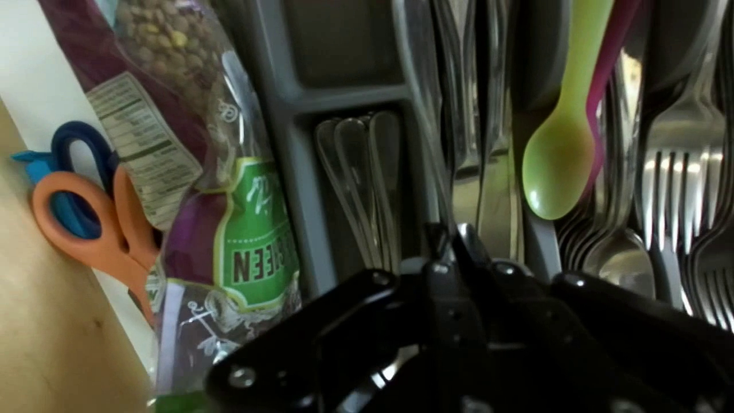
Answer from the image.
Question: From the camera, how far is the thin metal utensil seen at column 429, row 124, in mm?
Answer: 200 millimetres.

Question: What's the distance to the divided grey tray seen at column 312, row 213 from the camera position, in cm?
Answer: 22.1 centimetres.

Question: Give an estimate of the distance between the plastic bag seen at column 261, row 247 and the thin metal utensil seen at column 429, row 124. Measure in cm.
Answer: 9.6 centimetres.

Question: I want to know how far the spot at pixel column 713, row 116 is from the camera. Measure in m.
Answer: 0.210 metres.

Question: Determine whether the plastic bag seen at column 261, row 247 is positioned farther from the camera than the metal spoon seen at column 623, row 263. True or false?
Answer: False.

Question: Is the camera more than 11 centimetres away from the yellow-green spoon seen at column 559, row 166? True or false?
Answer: True.

